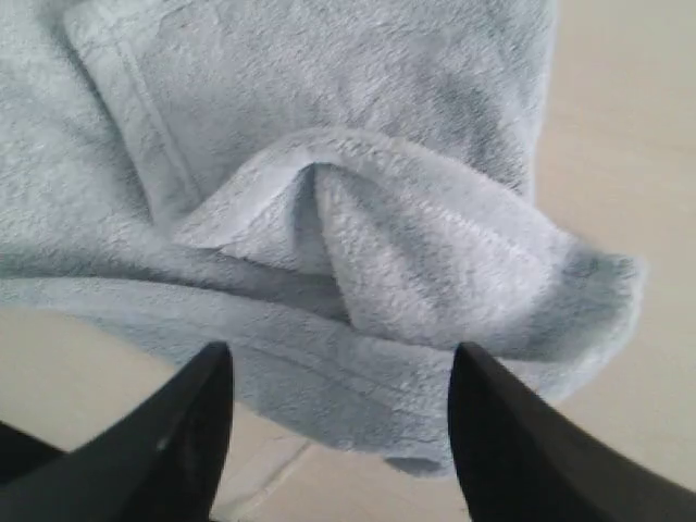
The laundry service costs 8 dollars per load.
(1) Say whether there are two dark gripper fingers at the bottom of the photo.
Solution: Yes, two dark gripper fingers are visible at the bottom.
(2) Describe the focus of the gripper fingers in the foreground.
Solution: Slightly blurry
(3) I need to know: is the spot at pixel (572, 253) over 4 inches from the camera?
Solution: Yes.
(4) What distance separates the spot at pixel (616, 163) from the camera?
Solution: ~9.4 inches.
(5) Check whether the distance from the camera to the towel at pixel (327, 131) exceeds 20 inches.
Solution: No.
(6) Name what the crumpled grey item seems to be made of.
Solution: Soft, fuzzy fabric, like terry cloth
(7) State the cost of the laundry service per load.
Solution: The laundry service costs 8 dollars per load.
